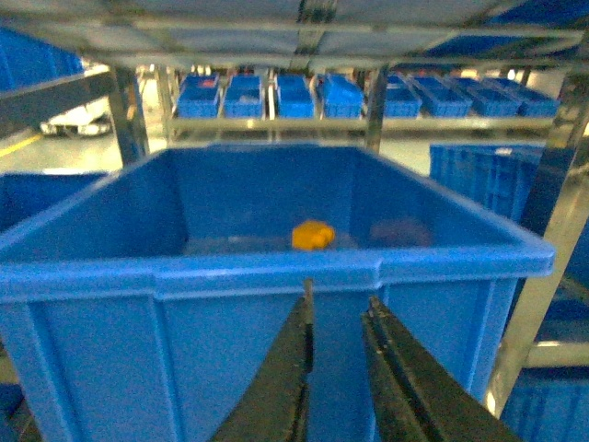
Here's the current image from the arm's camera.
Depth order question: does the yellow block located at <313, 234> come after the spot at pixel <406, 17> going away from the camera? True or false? True.
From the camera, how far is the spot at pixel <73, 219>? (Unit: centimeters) 30.2 centimeters.
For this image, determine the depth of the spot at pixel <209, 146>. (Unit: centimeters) 65.4 centimeters.
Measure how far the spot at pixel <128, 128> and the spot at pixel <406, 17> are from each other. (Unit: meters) 0.781 meters.
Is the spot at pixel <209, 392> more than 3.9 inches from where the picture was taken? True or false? True.
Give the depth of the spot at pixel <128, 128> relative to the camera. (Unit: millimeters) 971 millimeters.
